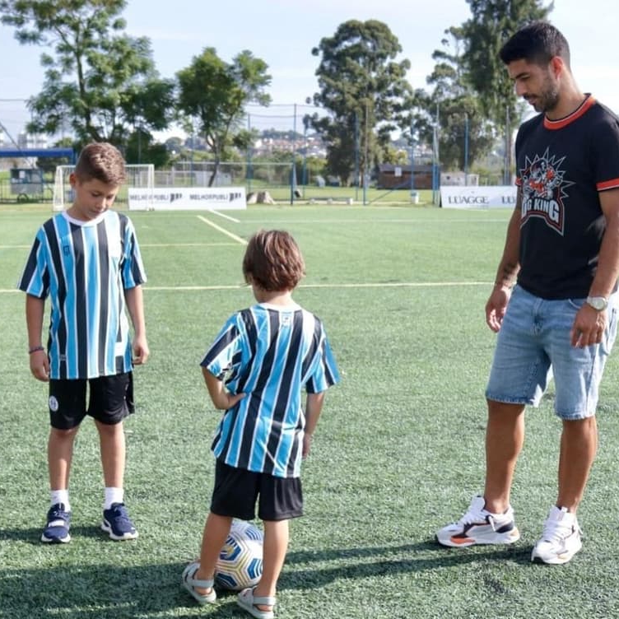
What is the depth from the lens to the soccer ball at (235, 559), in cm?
332.2
